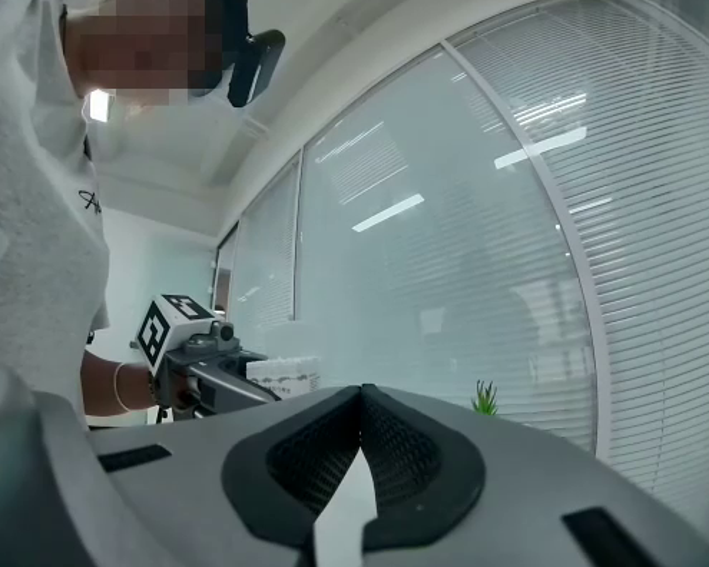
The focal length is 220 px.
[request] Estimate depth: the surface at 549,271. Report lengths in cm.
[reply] Approx. 39.5 cm.
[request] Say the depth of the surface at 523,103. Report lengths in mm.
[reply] Approx. 444 mm.
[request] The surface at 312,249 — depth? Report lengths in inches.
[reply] Approx. 40.2 in.
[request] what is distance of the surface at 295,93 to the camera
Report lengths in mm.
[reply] Approx. 1824 mm.
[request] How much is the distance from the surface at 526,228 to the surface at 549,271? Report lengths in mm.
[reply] Approx. 121 mm.
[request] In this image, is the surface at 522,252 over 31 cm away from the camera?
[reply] Yes.
